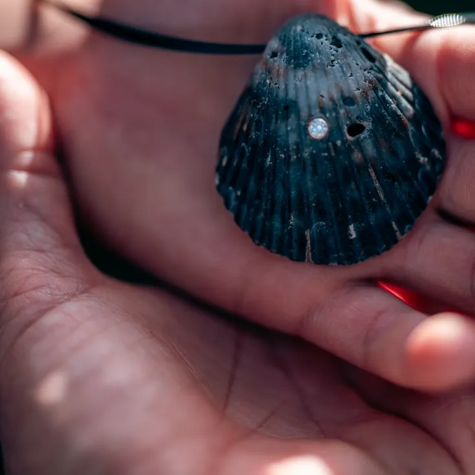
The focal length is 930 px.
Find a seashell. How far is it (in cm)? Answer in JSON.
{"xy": [329, 148], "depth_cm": 17.8}
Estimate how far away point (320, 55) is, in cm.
17.5
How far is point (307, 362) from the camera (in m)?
0.182
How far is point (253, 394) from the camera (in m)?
0.171
